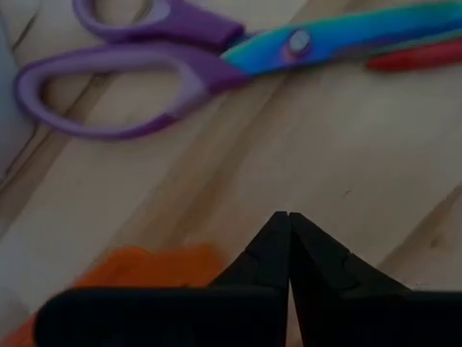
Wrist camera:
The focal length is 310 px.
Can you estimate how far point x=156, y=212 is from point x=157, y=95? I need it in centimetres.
Roughly 5.1 cm in a straight line.
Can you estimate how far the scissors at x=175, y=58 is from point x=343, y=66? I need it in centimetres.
Roughly 6.5 cm in a straight line.
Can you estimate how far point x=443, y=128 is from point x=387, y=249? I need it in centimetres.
Roughly 5.2 cm in a straight line.
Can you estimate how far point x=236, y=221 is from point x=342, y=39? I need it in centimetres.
Roughly 8.3 cm in a straight line.
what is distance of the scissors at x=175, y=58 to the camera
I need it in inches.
That's 4.9 in.
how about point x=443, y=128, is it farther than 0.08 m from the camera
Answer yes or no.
yes
